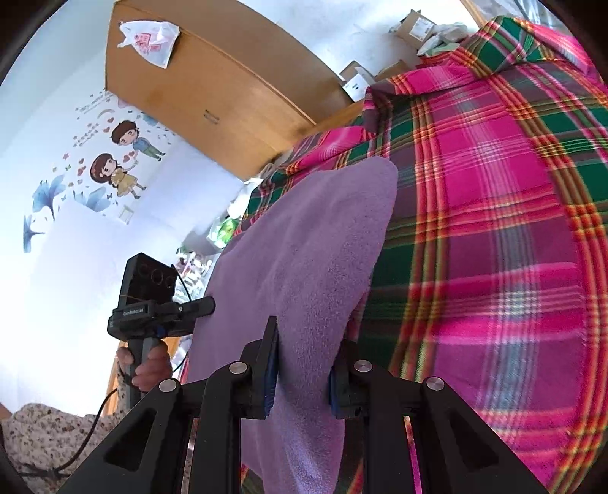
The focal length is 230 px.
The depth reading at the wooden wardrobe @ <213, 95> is nine hundred nine millimetres.
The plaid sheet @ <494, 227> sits one hundred twenty-four millimetres from the camera.
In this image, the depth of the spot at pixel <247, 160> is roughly one thousand three hundred sixty millimetres.
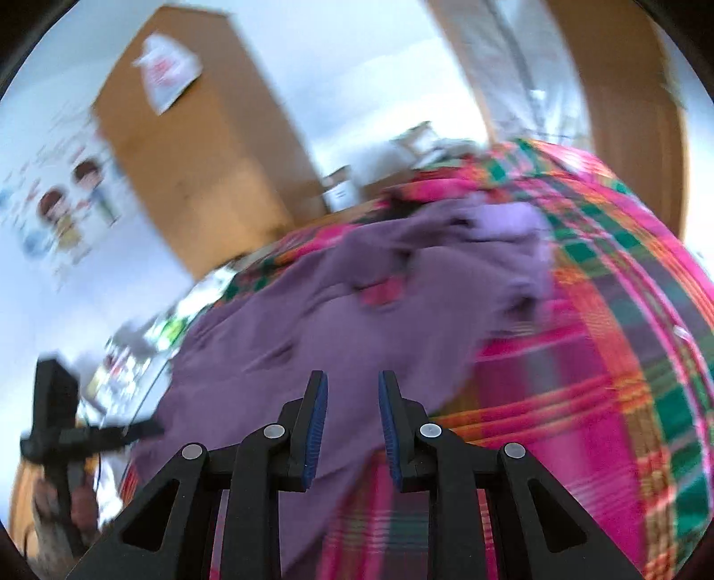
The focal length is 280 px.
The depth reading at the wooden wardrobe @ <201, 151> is nine hundred fourteen millimetres.
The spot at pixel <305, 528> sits one hundred forty-seven millimetres from the camera.
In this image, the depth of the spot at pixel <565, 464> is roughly one hundred eleven millimetres.
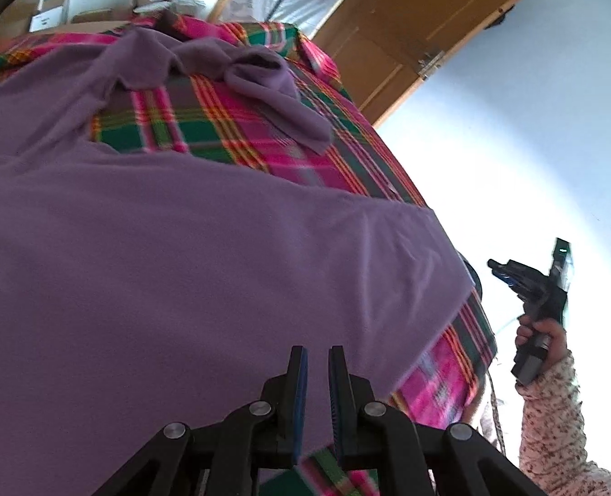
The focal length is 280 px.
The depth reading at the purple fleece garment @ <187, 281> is one hundred sixty-two millimetres.
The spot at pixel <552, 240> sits nine hundred thirty-three millimetres from the camera.
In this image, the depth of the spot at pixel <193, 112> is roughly two hundred sixty-two millimetres.
